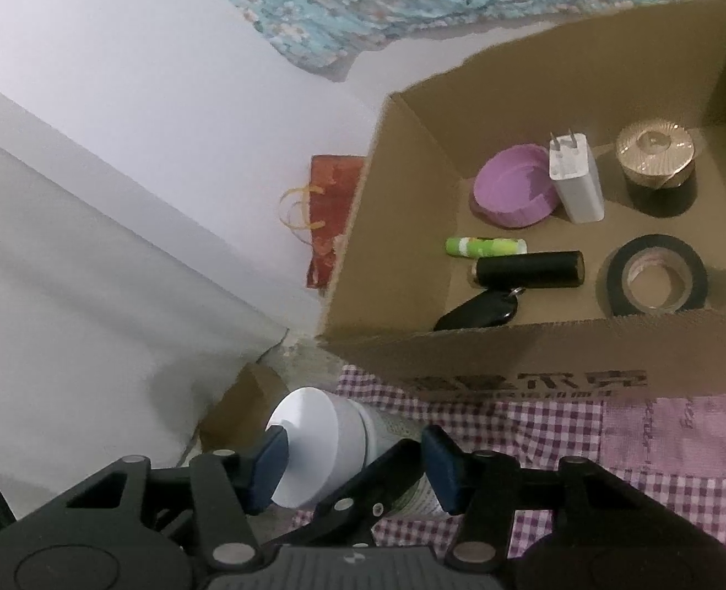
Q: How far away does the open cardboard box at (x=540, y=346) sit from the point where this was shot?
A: 14.6 centimeters
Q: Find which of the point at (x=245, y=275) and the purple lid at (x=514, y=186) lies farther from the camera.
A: the point at (x=245, y=275)
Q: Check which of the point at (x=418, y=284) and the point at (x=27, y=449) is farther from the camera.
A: the point at (x=27, y=449)
